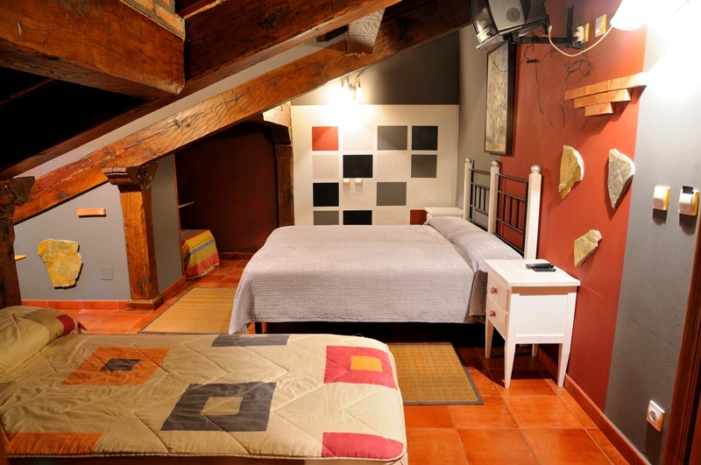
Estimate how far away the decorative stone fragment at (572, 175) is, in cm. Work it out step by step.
Endpoints: (568, 145), (563, 198)
Physical size ≈ 29.6 cm
Size in pixels = √((568 - 563)² + (198 - 145)²) = 53 px
Focal length ≈ 470 px
Distance = focal length · physical size / size in pixels = 470 · 29.6 / 53 = 262.5 cm
